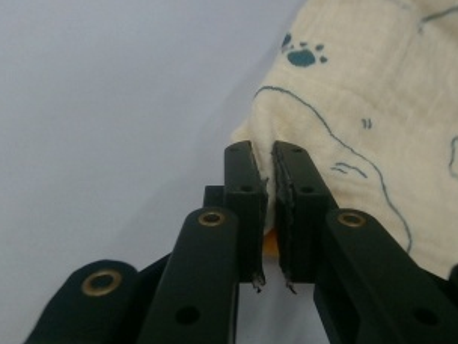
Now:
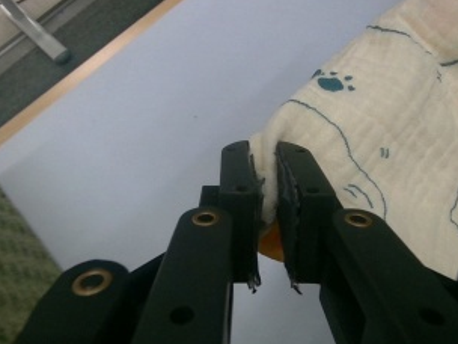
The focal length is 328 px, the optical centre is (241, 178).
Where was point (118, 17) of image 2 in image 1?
out of view
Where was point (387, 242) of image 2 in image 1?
on the gripper
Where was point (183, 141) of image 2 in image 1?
out of view
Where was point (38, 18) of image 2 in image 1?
out of view
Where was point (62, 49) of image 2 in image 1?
out of view
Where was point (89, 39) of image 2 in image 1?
out of view
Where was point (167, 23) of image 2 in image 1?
out of view
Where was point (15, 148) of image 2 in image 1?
out of view
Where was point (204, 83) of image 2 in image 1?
out of view
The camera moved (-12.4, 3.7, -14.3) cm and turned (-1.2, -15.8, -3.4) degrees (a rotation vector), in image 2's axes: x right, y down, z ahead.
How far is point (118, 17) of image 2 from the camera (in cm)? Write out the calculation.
Same point in image 1: out of view, so can't triangulate
Estimated depth ~ 137.7 cm
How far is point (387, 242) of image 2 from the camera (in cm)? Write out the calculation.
Same point in image 1: it moves with the camera, so can't triangulate
Estimated depth ~ 6.8 cm
